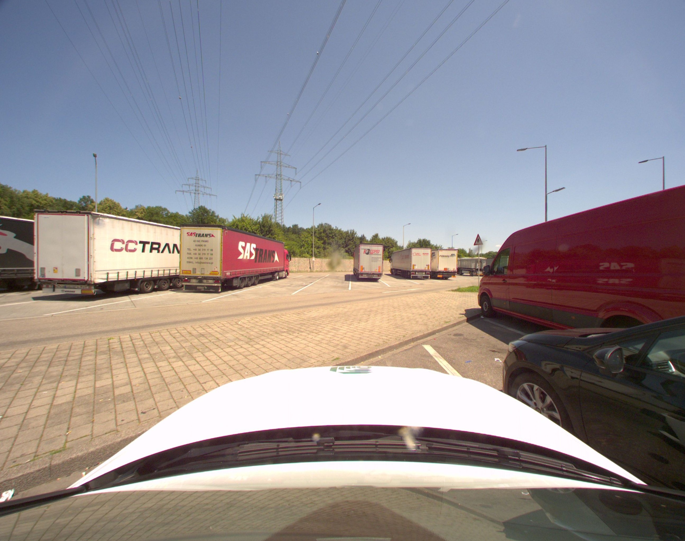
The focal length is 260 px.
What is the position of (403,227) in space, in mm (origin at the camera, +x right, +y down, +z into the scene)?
(15018, -10878, 68587)

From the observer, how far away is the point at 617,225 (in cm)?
386

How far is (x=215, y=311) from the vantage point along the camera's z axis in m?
9.38

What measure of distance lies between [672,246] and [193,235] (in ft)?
58.2

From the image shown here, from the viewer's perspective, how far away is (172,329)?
5.74 meters

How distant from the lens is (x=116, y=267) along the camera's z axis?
1259cm

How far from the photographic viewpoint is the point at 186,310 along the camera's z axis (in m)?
9.64

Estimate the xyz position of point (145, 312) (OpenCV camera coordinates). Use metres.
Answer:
(-7.34, 1.55, 9.32)

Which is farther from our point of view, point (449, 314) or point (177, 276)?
point (177, 276)

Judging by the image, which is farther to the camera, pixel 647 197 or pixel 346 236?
pixel 346 236

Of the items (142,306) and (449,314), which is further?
(142,306)

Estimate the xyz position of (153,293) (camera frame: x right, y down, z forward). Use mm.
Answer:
(-11228, 1401, 14859)

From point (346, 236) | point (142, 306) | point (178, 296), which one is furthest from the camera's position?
point (346, 236)

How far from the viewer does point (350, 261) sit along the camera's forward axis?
5627 centimetres

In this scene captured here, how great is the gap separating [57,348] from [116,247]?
10570 millimetres

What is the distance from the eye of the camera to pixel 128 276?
13.3 m

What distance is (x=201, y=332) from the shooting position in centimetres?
560

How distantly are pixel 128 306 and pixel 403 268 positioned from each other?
101ft

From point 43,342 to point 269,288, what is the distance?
45.6 ft

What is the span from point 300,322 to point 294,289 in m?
12.0

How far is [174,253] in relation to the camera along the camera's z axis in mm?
16693

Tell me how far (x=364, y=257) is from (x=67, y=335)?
2254 centimetres

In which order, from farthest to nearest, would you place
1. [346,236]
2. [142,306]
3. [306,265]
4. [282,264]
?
[346,236] → [306,265] → [282,264] → [142,306]
